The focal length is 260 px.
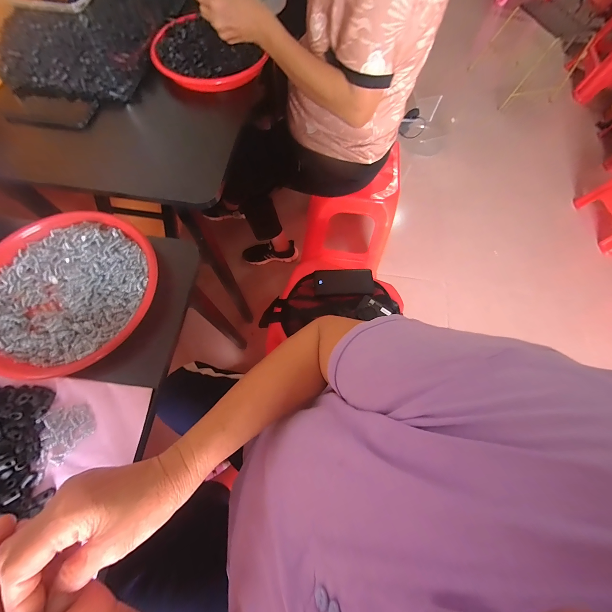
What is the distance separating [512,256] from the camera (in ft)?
4.261

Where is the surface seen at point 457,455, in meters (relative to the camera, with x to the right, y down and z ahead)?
(0.088, 0.087, 0.153)

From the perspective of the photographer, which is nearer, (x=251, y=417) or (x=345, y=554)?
(x=345, y=554)

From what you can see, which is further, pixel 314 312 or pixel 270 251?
pixel 270 251

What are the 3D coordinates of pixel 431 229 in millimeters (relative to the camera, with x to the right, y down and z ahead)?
(701, -429, 1467)

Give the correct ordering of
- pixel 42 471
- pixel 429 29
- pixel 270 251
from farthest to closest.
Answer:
pixel 270 251
pixel 429 29
pixel 42 471

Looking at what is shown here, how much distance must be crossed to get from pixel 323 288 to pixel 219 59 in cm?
51.9

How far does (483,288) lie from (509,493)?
1559mm

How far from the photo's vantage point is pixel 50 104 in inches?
22.26

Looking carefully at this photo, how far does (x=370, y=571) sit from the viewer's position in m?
0.169

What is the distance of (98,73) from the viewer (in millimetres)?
510

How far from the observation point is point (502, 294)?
1.375 metres

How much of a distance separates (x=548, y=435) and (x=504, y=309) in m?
1.567

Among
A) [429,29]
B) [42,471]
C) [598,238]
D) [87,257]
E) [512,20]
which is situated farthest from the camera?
[512,20]

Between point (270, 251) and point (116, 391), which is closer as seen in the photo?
point (116, 391)

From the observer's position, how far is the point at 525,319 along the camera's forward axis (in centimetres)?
134.4

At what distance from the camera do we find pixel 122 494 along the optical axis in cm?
20.8

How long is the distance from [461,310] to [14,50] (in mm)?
1821

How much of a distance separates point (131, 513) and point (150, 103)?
71.3 cm

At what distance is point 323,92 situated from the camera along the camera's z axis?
0.491 meters

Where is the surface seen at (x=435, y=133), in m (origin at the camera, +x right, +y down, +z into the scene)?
(0.773, -1.029, 1.568)

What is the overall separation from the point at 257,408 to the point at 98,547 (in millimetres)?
154

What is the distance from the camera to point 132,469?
230mm
